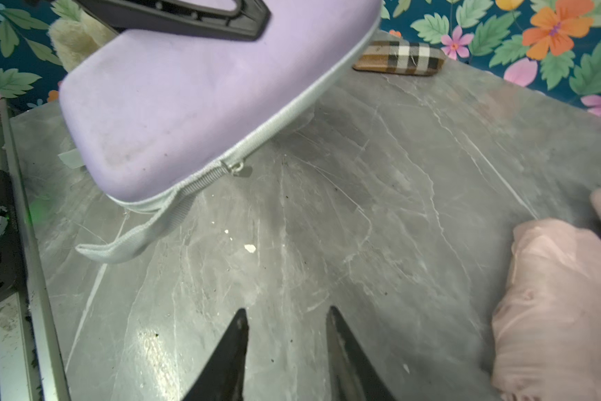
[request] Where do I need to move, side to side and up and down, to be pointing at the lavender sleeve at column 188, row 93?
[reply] 45 mm left, then 76 mm up.
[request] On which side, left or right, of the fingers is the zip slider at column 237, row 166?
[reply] Left.
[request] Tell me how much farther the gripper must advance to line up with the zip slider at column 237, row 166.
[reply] 50 mm.
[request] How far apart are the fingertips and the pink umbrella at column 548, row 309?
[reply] 233 mm.
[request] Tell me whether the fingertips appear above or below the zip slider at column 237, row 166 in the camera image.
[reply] Below.
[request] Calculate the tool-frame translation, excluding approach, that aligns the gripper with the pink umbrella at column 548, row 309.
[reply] 212 mm right, then 75 mm down.
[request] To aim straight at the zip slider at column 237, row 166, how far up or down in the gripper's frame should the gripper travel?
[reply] 43 mm up.
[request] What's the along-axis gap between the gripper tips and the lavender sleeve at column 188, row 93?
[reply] 56 mm.
